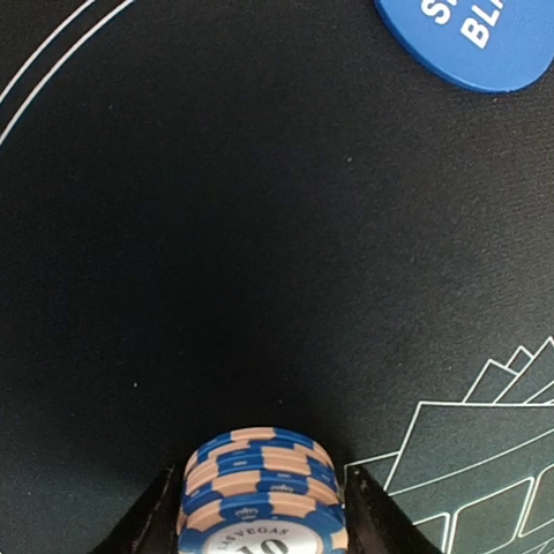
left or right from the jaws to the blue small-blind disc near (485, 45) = right
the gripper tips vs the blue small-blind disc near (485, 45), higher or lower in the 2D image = lower
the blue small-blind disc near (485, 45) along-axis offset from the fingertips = 1.3 cm
